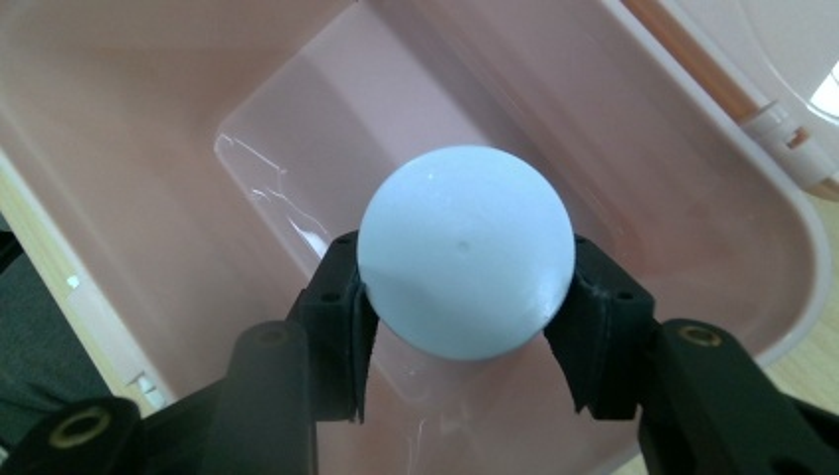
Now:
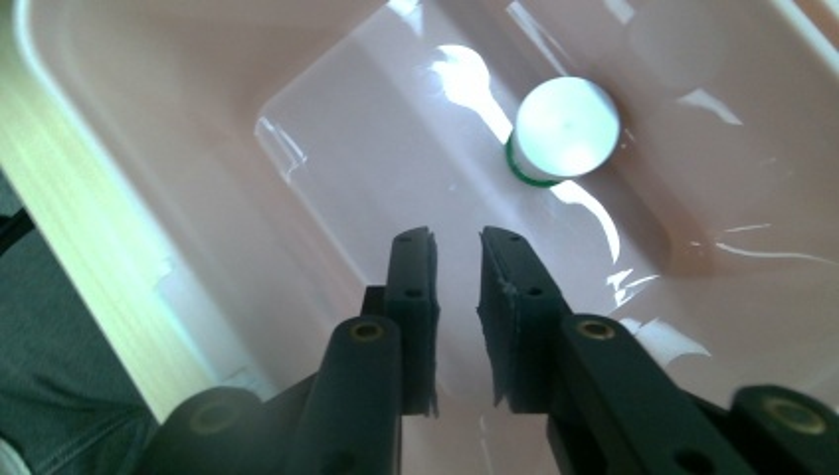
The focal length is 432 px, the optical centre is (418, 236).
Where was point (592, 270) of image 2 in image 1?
hidden
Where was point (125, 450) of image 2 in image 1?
hidden
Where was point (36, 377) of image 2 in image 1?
[31, 385]
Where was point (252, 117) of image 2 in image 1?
[211, 134]
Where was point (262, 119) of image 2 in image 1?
[222, 135]
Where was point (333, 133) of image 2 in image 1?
[287, 148]
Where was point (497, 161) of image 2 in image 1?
hidden
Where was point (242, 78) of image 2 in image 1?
[195, 99]
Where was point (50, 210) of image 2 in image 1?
[32, 228]
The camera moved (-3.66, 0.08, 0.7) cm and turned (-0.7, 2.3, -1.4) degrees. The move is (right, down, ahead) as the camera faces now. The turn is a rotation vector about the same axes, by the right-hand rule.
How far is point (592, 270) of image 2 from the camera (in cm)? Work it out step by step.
Same point in image 1: hidden, so can't triangulate
Depth by eye ≈ 22.5 cm
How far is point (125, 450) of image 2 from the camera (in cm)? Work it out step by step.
Same point in image 1: hidden, so can't triangulate
Depth by eye ≈ 34.6 cm
